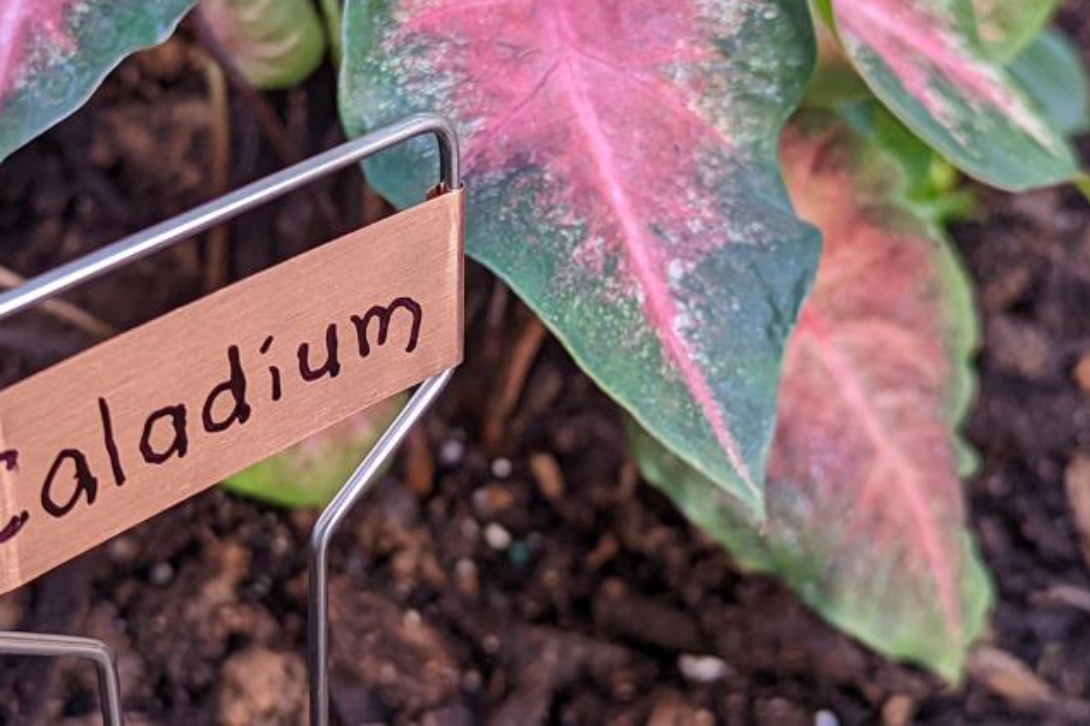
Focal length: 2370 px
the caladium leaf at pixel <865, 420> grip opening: 5.8 centimetres
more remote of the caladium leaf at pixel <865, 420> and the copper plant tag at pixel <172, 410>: the caladium leaf
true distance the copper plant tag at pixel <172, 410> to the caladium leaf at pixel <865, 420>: 15.8 centimetres
